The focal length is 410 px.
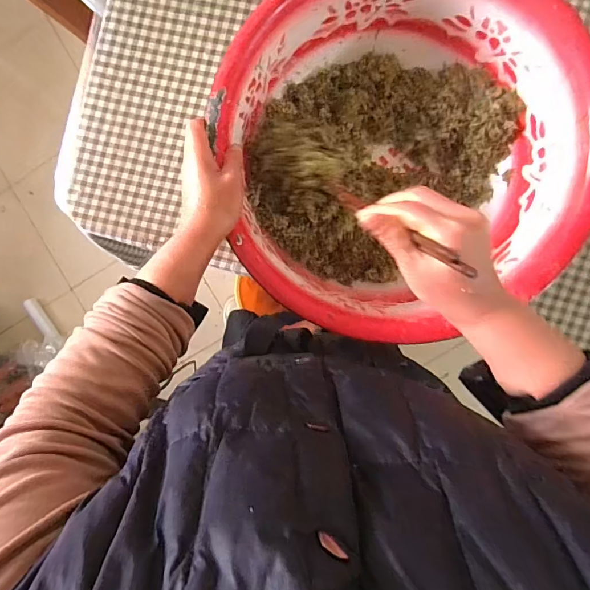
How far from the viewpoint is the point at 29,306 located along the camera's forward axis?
128.4 centimetres

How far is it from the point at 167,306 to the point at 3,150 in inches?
63.30

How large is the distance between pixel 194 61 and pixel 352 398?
475 mm

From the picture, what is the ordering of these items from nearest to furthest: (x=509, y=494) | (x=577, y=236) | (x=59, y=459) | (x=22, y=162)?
(x=509, y=494) → (x=59, y=459) → (x=577, y=236) → (x=22, y=162)

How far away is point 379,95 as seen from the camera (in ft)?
1.687

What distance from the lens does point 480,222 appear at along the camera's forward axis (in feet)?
1.075

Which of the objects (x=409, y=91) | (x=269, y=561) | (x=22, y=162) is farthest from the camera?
(x=22, y=162)

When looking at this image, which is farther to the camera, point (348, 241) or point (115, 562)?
point (348, 241)

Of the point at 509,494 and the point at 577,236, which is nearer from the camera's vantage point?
the point at 509,494

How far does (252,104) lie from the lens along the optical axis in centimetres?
46.5

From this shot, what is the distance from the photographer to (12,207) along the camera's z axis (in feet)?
4.114

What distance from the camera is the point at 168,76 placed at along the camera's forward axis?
52.2 cm

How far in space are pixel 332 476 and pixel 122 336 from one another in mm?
200

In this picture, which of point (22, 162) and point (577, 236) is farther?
point (22, 162)

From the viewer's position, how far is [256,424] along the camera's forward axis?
0.802 ft

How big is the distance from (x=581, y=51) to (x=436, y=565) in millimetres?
473

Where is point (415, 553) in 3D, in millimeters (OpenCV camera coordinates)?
(50, 111, 192)

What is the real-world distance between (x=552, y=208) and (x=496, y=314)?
0.692ft

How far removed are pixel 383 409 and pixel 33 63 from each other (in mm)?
1791

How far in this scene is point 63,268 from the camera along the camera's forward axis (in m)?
1.341

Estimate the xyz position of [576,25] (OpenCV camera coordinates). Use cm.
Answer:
(26.2, -25.8, 41.9)

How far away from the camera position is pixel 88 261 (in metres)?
1.346

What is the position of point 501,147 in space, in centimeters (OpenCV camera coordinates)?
(24.0, -17.7, 51.9)
